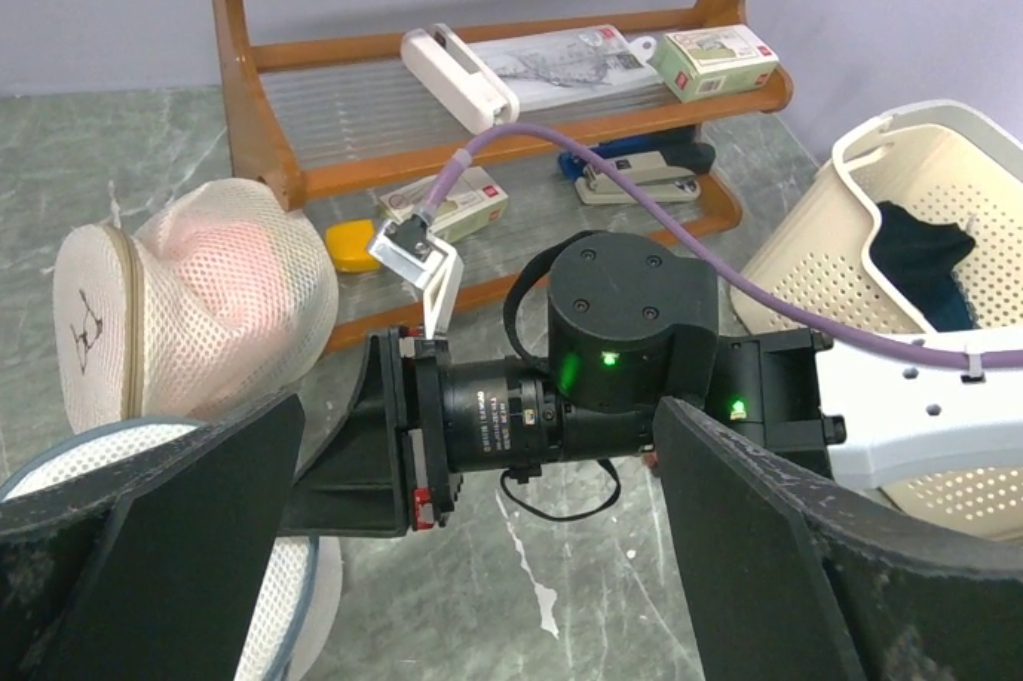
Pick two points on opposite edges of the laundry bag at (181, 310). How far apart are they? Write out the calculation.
Physical size ≈ 19.2 cm
Edges: (58, 354), (328, 259)
Size in the image = √((328 − 58)² + (354 − 259)²) = 286 px
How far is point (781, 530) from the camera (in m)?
0.081
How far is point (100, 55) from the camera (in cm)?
59.1
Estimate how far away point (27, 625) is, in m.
0.064
